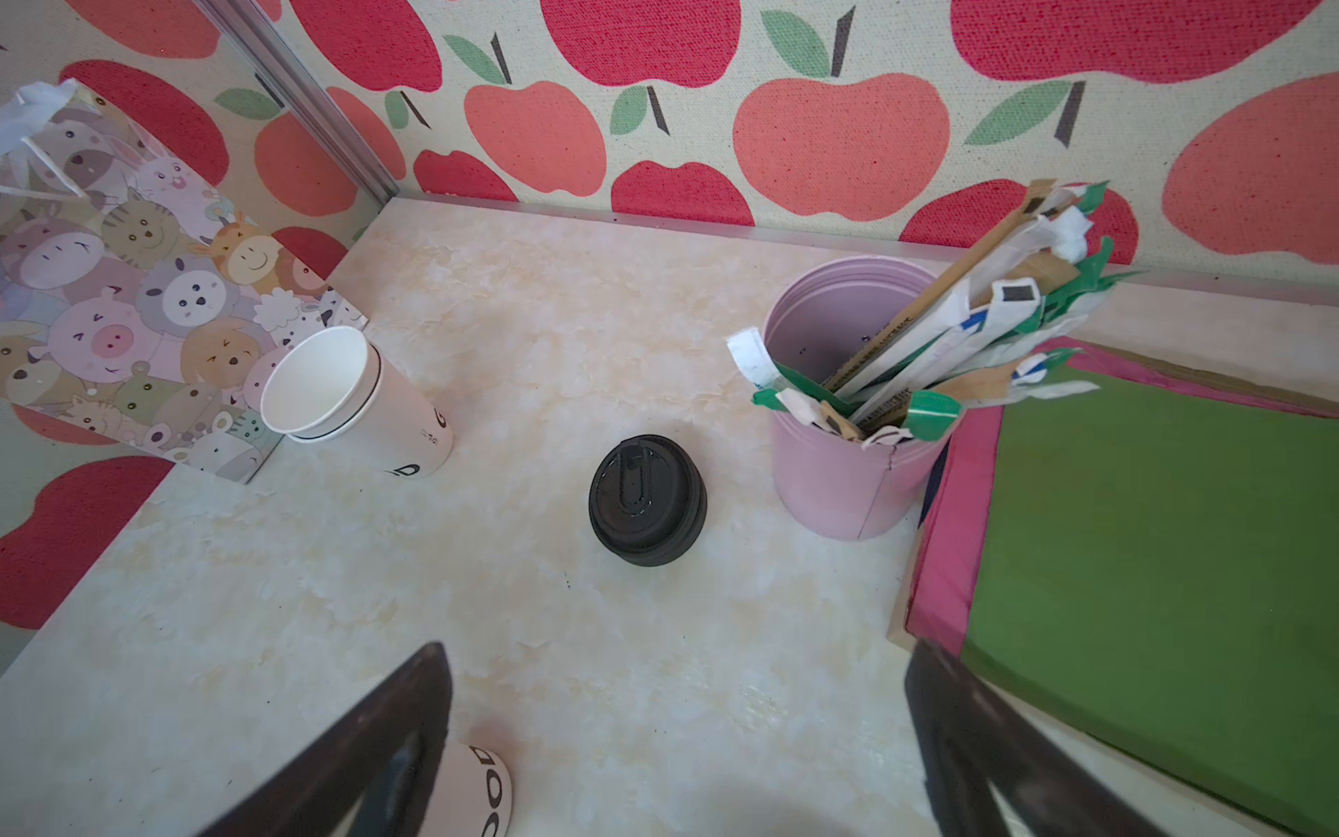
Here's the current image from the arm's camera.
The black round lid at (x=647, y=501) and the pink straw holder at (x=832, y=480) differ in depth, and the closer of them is the pink straw holder.
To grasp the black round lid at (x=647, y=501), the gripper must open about 9 centimeters.
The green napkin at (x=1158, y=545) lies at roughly 26 centimeters from the camera.
